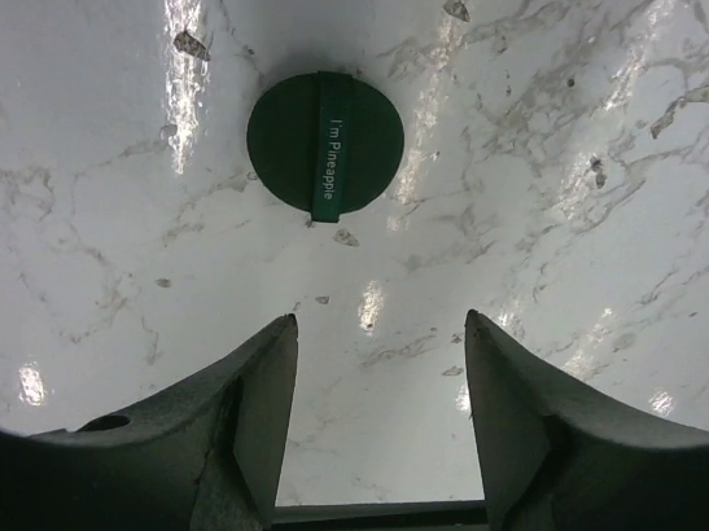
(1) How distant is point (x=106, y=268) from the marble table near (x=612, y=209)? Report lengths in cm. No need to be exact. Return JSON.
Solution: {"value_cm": 20}
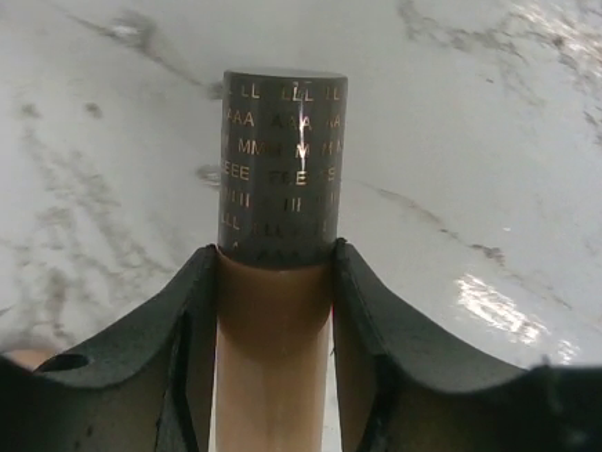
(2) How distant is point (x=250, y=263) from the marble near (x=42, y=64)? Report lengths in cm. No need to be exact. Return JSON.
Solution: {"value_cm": 14}
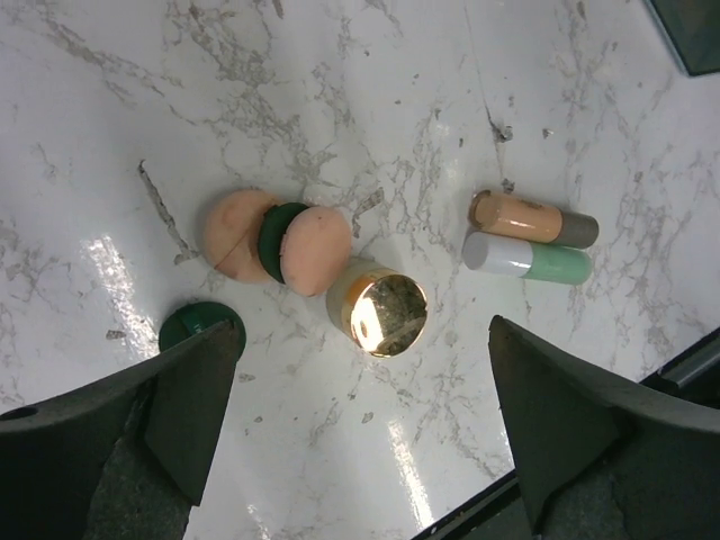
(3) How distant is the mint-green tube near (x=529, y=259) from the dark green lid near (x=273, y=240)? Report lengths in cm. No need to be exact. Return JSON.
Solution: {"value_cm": 20}
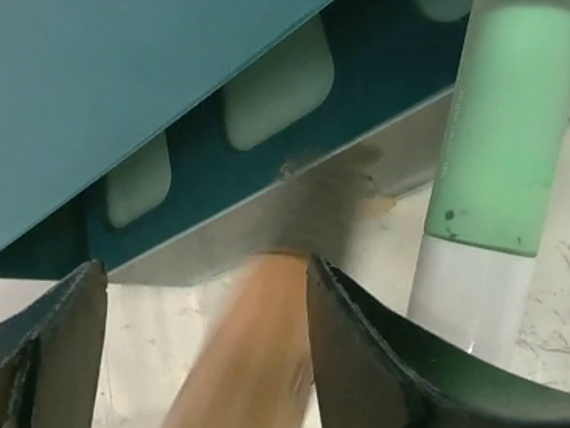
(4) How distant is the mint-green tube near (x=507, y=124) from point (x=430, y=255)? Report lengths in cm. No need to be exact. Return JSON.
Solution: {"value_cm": 4}
